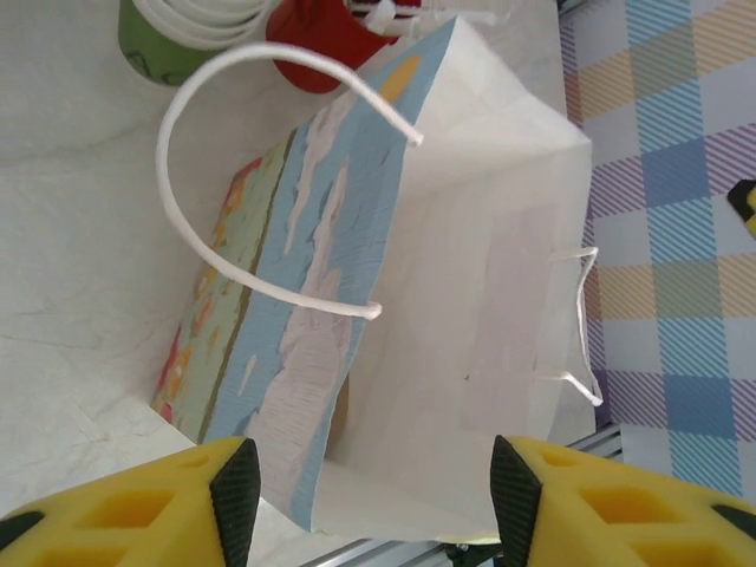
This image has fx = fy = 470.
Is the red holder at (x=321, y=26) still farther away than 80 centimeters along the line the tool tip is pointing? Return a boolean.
False
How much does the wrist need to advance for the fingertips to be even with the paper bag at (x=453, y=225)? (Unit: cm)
Approximately 23.7 centimeters.
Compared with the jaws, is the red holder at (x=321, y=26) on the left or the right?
Left.
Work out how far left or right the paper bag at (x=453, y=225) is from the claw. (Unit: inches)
2.2 inches to the right.
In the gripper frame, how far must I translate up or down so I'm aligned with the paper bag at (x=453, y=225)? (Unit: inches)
1.2 inches down.
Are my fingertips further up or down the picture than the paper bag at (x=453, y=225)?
Down.
